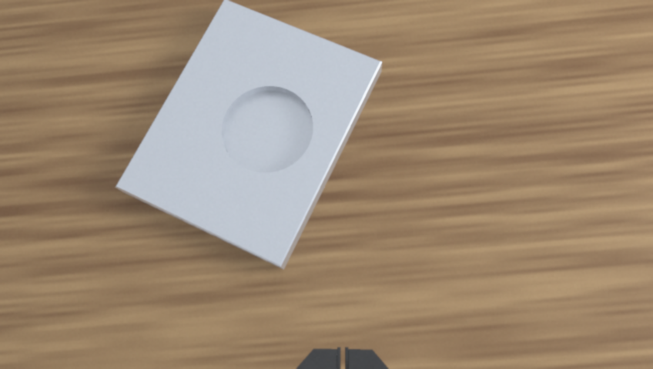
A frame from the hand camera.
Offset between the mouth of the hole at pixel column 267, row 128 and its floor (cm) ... 0.4 centimetres
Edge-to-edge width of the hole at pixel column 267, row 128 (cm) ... 3.4 centimetres
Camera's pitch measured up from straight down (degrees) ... 15 deg
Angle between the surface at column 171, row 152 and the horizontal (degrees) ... 0 deg
